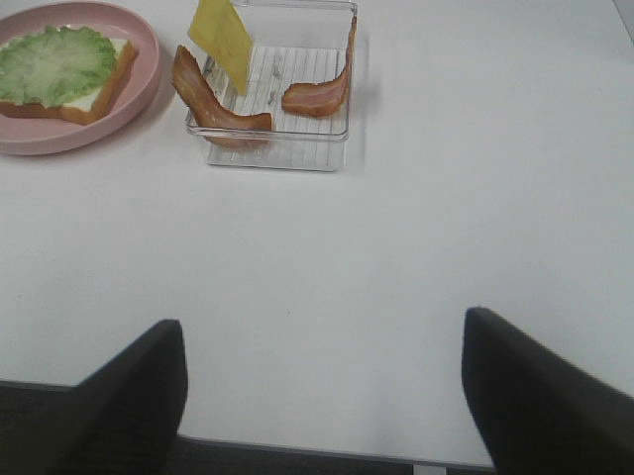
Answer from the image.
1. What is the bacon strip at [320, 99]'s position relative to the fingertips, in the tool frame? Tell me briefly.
I'd say 1.1 cm right, 1.3 cm up and 36.9 cm forward.
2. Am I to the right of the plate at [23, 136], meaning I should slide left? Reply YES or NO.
YES.
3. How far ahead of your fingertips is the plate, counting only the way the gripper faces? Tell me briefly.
Around 35.1 cm forward.
